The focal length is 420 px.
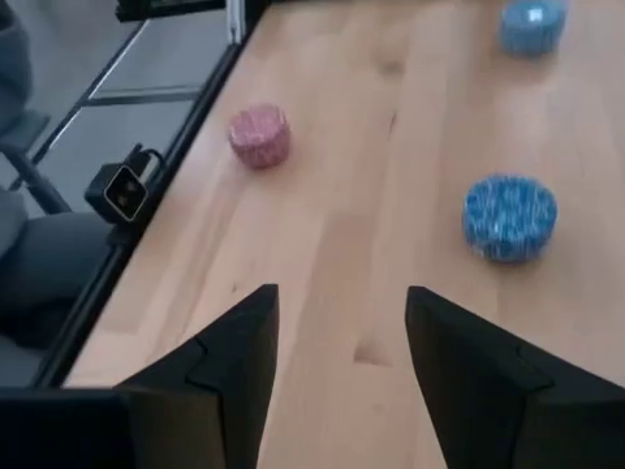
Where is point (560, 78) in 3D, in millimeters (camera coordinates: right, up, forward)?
(245, 154, 416)

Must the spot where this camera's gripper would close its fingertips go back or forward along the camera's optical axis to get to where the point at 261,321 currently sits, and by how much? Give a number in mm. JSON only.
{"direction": "back", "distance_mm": 26}

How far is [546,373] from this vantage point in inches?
2.49

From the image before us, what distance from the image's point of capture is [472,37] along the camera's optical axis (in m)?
0.49

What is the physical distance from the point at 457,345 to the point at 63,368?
36.8cm

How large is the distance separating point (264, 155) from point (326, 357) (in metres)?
0.21

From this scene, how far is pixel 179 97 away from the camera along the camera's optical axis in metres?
2.11

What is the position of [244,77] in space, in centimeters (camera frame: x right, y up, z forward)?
(-9.0, 20.6, 55.0)

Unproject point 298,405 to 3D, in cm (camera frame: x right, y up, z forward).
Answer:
(-0.9, -11.6, 28.7)

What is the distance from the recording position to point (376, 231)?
0.36 m

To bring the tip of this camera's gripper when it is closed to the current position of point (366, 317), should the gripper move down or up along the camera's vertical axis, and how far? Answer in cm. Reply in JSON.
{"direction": "down", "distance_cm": 4.3}

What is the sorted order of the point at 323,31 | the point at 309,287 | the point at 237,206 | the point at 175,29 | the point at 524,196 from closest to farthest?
the point at 524,196, the point at 309,287, the point at 237,206, the point at 323,31, the point at 175,29

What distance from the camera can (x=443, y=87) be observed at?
44.7cm

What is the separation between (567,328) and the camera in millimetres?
278

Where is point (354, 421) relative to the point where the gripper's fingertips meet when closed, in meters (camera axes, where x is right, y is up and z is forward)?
(0.018, -0.103, 0.164)

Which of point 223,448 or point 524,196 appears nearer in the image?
point 223,448

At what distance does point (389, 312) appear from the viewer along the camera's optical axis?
31.3 centimetres

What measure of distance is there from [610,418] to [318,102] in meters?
0.47

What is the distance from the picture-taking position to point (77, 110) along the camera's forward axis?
227.5 centimetres

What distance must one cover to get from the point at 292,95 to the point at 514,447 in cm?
48.3

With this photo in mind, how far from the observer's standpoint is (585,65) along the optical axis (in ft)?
1.37

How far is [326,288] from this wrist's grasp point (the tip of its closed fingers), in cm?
22.8

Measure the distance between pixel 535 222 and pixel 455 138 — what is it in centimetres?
14.2

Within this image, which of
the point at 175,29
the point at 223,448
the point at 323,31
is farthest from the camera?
the point at 175,29

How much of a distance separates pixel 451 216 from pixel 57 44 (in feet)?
11.20

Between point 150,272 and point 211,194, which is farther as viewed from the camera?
point 211,194

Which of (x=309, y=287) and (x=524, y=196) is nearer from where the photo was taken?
(x=524, y=196)
